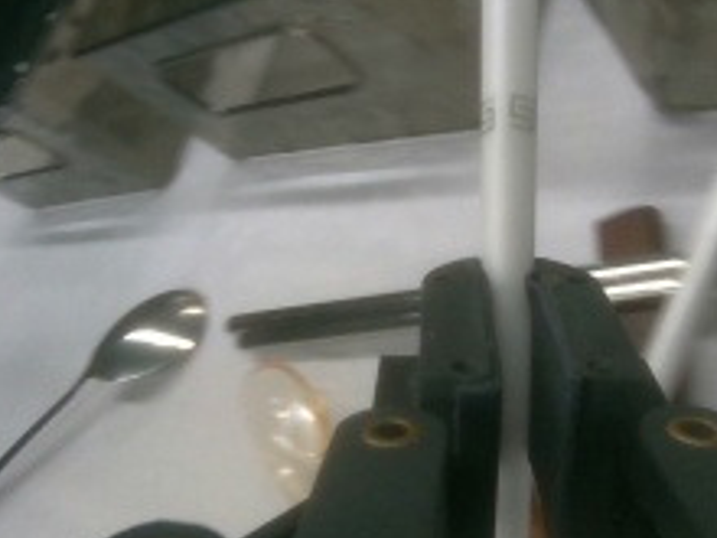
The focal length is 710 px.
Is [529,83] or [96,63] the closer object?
[529,83]

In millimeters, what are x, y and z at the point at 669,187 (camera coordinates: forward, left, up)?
(172, -79, 21)

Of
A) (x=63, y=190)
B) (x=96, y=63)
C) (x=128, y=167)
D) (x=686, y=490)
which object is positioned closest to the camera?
(x=686, y=490)

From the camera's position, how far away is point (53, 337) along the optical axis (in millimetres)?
357

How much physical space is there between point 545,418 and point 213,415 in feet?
0.628

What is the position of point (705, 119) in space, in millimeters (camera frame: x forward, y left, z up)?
(173, -90, 39)

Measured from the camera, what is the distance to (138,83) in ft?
0.899

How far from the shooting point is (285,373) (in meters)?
0.237

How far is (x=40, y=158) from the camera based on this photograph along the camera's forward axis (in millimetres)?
355

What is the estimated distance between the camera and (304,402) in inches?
8.83

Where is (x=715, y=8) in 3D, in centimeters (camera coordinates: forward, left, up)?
(14.0, -7.5, 5.5)

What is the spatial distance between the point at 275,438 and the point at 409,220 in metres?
0.081

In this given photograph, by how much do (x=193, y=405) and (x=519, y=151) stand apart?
206 millimetres

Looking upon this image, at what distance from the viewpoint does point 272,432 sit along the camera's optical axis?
0.750ft

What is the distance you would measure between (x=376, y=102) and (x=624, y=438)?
6.88 inches

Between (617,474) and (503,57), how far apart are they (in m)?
0.050

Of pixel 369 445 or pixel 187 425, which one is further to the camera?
pixel 187 425

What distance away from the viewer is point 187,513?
241mm

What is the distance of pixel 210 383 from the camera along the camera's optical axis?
26.3 cm

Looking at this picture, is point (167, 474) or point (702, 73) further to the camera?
point (167, 474)

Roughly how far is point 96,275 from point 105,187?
4.6 centimetres

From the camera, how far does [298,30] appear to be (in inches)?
8.03

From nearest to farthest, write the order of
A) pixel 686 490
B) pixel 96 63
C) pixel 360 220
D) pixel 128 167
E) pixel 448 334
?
1. pixel 686 490
2. pixel 448 334
3. pixel 360 220
4. pixel 96 63
5. pixel 128 167
